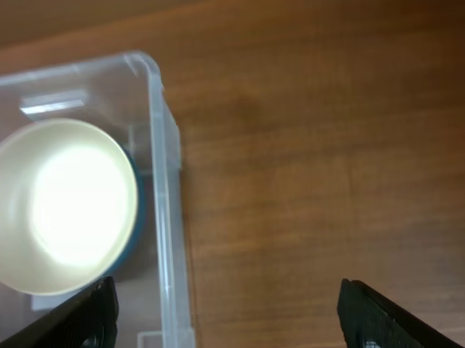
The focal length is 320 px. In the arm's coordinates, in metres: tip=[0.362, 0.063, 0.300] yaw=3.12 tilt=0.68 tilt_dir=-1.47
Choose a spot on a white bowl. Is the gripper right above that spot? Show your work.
White bowl: pixel (53, 207)
Where the gripper would land: (261, 264)
Error right in the image ≈ -0.272 m
Error up in the image ≈ 0.069 m
Image right, in the arm's axes = (cos(yaw), sin(yaw)) = (cos(3.12), sin(3.12)) = (-1.000, 0.022)
Image up, in the arm's axes = (-sin(yaw), cos(yaw)) = (-0.022, -1.000)
Move = error right · image right + error up · image up = -0.272 · (-1.000, 0.022) + 0.069 · (-0.022, -1.000) = (0.270, -0.075) m
New position = tip + move = (0.362, 0.063) + (0.270, -0.075) = (0.632, -0.012) m
Distance to move = √(0.270² + (-0.075)²) = 0.280 m
Lined up (within 0.02 m)? 0.280 ≥ 0.02, so no
